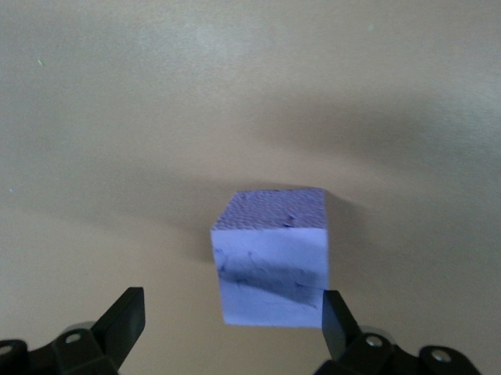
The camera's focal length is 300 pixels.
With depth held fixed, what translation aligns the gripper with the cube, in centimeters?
Right: 1.9 cm; up: 3.7 cm
